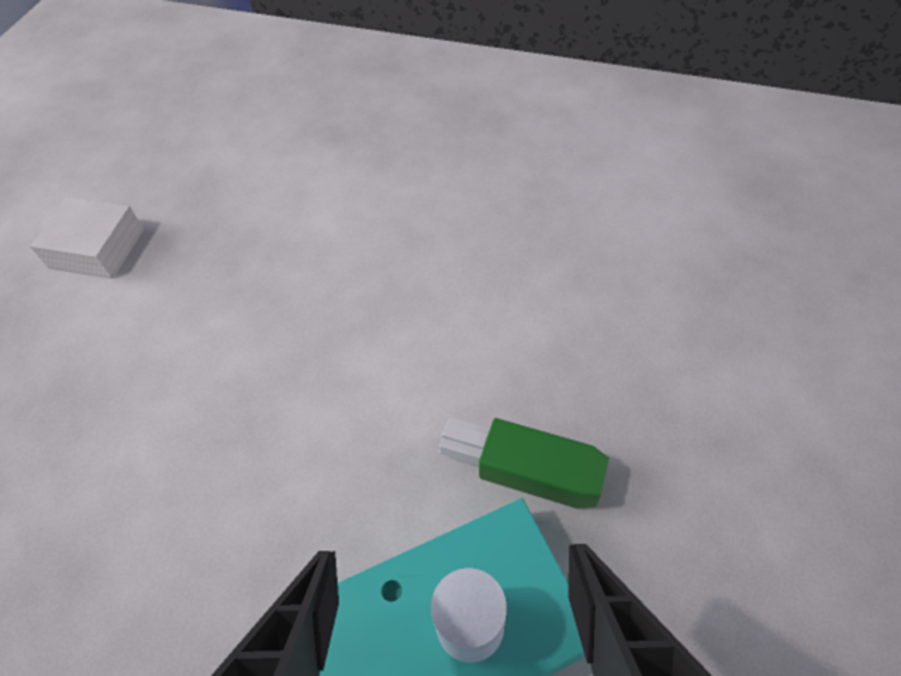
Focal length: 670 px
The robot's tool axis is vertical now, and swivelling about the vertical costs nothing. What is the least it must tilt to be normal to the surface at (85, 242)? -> Approximately 0 degrees.
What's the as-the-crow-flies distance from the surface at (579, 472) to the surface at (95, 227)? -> Approximately 22.6 centimeters.
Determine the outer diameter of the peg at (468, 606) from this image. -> Approximately 1.9 centimeters.
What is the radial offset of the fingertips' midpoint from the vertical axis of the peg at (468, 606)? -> Approximately 0.5 centimeters.
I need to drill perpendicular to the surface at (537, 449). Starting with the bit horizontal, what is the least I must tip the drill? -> Approximately 90 degrees.
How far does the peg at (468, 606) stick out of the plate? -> Approximately 2.4 centimeters.
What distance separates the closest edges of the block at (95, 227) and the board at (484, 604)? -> Approximately 17.0 centimeters.
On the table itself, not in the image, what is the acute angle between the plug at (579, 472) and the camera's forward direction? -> Approximately 67 degrees.
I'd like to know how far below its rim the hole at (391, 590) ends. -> Approximately 0.6 centimeters.
